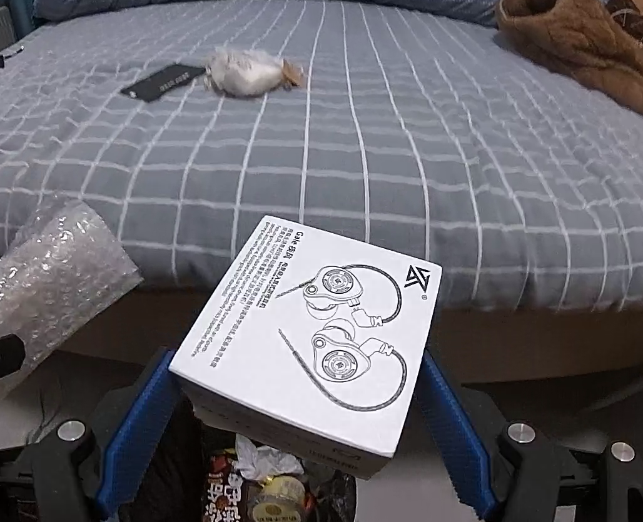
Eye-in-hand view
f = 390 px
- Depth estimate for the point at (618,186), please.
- 13.1 inches
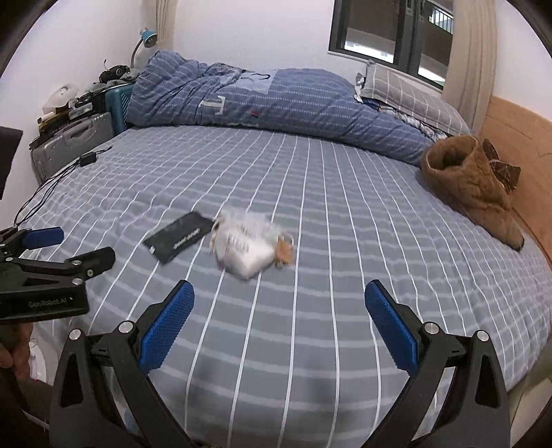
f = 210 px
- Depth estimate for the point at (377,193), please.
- 20.2 inches
